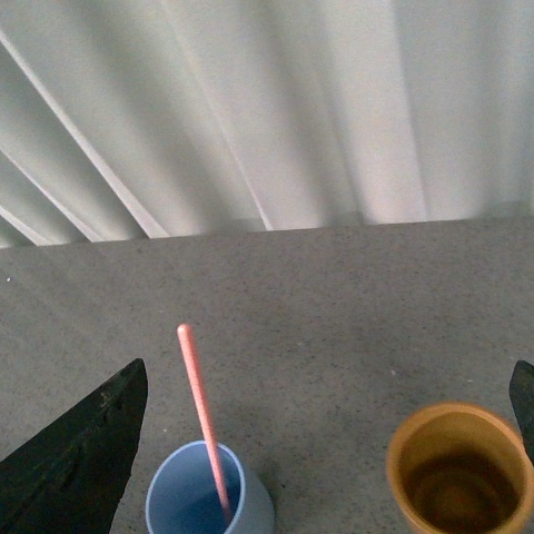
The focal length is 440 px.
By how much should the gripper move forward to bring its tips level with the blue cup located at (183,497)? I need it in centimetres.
The blue cup located at (183,497): 14.2 centimetres.
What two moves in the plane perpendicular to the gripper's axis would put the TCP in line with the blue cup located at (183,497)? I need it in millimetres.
The in-plane displacement from the gripper axis to the blue cup located at (183,497) amounts to 90 millimetres to the left and 268 millimetres down.
